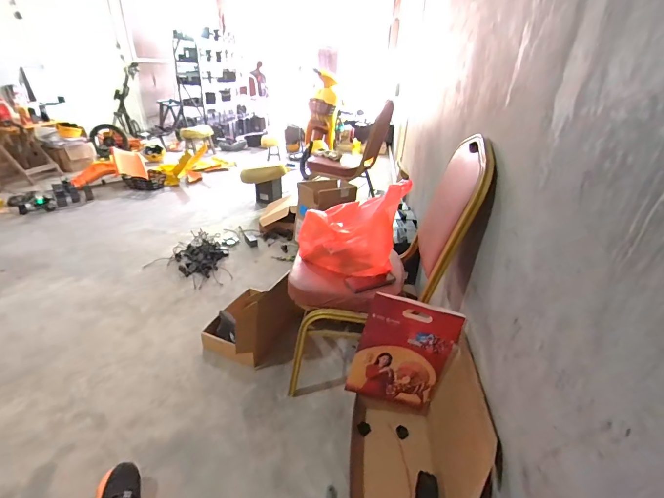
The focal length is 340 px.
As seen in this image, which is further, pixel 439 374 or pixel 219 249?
pixel 219 249

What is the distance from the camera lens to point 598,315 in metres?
0.455

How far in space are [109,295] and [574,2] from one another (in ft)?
6.828

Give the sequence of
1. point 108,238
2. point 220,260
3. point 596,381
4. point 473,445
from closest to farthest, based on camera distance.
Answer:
point 596,381 → point 473,445 → point 220,260 → point 108,238

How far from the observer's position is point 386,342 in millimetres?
1074

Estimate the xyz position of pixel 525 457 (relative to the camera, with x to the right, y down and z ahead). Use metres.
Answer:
(0.345, 0.371, 0.602)

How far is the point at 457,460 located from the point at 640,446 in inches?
23.81

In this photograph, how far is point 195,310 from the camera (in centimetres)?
163.9

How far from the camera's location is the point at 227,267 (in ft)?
6.652

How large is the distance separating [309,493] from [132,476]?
48.6 cm

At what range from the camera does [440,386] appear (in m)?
1.094

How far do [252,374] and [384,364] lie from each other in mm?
558

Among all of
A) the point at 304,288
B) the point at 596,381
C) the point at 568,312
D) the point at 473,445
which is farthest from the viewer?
the point at 304,288

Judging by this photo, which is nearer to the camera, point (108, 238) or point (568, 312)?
point (568, 312)

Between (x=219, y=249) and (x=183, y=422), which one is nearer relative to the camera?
(x=183, y=422)

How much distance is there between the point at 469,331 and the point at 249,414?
0.790 metres

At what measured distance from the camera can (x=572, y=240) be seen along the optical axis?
50.1 centimetres

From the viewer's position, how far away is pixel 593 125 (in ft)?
1.688

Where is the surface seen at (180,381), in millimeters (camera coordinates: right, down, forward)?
(-582, 509, 1304)

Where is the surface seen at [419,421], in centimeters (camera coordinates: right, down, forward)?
(29.3, 57.9, 113.9)

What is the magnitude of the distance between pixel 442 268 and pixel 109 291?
5.570 ft

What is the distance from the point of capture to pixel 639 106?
42.3 centimetres

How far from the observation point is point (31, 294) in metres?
1.709
